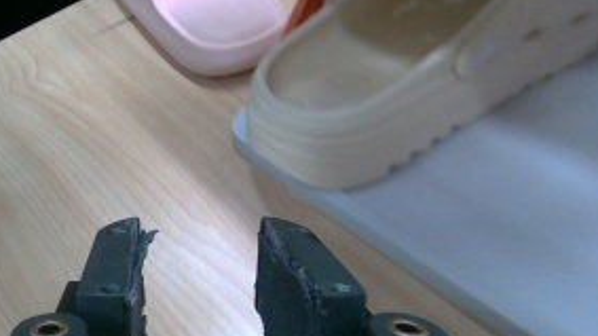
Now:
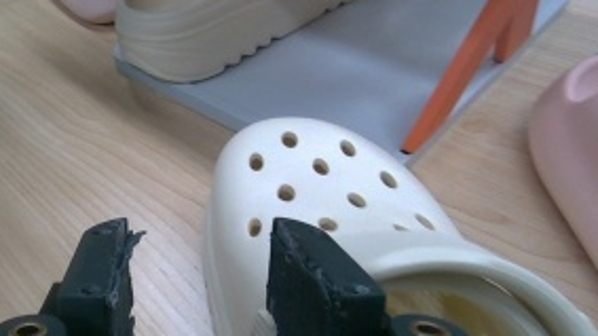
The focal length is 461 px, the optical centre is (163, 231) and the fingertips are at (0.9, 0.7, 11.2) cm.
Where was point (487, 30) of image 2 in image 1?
out of view
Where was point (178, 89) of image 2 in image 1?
[326, 199]
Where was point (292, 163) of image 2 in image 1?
out of view
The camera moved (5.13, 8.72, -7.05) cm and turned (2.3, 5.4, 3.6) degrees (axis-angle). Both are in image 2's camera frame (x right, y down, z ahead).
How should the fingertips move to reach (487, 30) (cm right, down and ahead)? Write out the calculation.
In image 1: out of view, so can't triangulate
Estimated depth: about 22.3 cm
Right of the camera: about 15.8 cm
Down from the camera: about -9.9 cm
Offset = (right, down, depth) - fingertips = (15.8, -9.9, 22.3) - (0.9, 0.7, 11.2) = (14.9, -10.6, 11.1) cm
Is that point where the fingertips would close? no
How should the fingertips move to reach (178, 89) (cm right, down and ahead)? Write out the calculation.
In image 1: (326, 199)
Lens distortion: small
Without the rotation = (326, 199) rotated by (-2.3, -5.4, -3.6) degrees = (277, 210)
Shift in y = 210 - 89 = 121 px
Pixels from centre = 210 - 231 = -21 px
Depth = (focal length * move down - pixels from centre * move ahead) / shift = (461 * 8.72 - (-21) * (-7.05)) / 121 = (4019.92 - 148.05) / 121 = 3871.87 / 121 = 32.0 cm
Right of the camera = (x - centre x) * depth / focal length = (178 - 163) * 32.0 / 461 = 1.0 cm
Down from the camera = (y - centre y) * depth / focal length = (89 - 231) * 32.0 / 461 = -9.9 cm
Offset = (right, down, depth) - fingertips = (1.0, -9.9, 32.0) - (0.9, 0.7, 11.2) = (0.1, -10.6, 20.8) cm
Is that point where the fingertips would close? no
